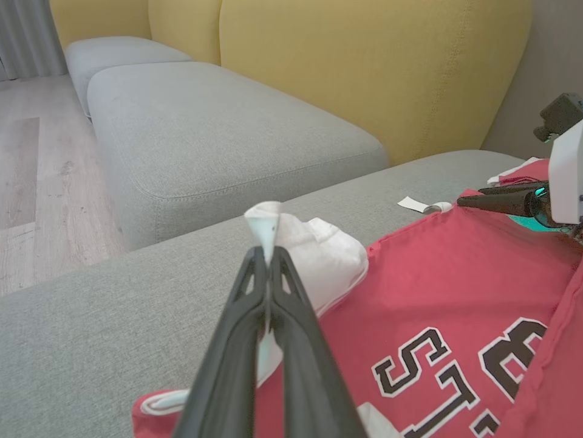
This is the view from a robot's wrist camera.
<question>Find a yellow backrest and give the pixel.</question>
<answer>x=363, y=67</answer>
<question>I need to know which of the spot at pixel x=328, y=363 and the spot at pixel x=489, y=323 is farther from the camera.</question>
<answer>the spot at pixel x=489, y=323</answer>
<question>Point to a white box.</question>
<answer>I can't find the white box in this picture.</answer>
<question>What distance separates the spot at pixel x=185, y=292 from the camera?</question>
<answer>approx. 24.4 cm</answer>
